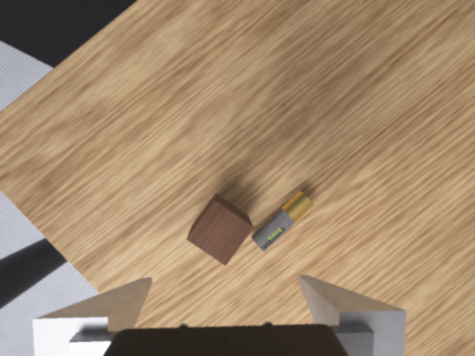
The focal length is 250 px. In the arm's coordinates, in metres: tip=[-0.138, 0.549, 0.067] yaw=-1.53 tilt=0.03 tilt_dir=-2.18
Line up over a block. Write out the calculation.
Block: pixel (220, 229)
Going straight down, the gripper lands at: (224, 247)
Error right in the picture: about -0.003 m
Error up in the picture: about 0.016 m
Picture right, in the arm's axes = (cos(yaw), sin(yaw)) = (cos(-1.53), sin(-1.53)) = (0.041, -0.999)
Picture up, in the arm's axes = (-sin(yaw), cos(yaw)) = (0.999, 0.041)
Move = error right * picture right + error up * picture up = -0.003 * (0.041, -0.999) + 0.016 * (0.999, 0.041) = (0.016, 0.004) m
New position = tip + move = (-0.138, 0.549) + (0.016, 0.004) = (-0.122, 0.553) m
Length of the move = sqrt(0.016^2 + 0.004^2) = 0.016 m
Lined up before moving (within 0.02 m)? 0.016 < 0.02, so yes
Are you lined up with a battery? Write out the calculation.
Battery: pixel (282, 221)
Going straight down, the gripper lands at: (224, 247)
Error right in the picture: about 0.058 m
Error up in the picture: about 0.017 m
Picture right, in the arm's axes = (cos(yaw), sin(yaw)) = (cos(-1.53), sin(-1.53)) = (0.041, -0.999)
Picture up, in the arm's axes = (-sin(yaw), cos(yaw)) = (0.999, 0.041)
Move = error right * picture right + error up * picture up = 0.058 * (0.041, -0.999) + 0.017 * (0.999, 0.041) = (0.019, -0.057) m
New position = tip + move = (-0.138, 0.549) + (0.019, -0.057) = (-0.119, 0.492) m
Length of the move = sqrt(0.019^2 + (-0.057)^2) = 0.060 m
Lined up (within 0.02 m)? 0.060 >= 0.02, so no
